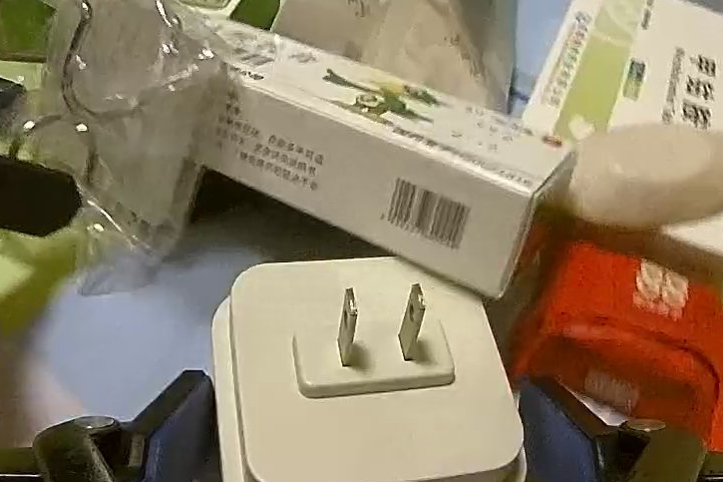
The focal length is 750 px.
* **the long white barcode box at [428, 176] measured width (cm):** 3.7
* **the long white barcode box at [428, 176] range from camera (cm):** 15.6
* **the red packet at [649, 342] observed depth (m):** 0.163
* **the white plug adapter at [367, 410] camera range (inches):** 5.0
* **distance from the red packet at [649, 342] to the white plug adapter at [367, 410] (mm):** 75
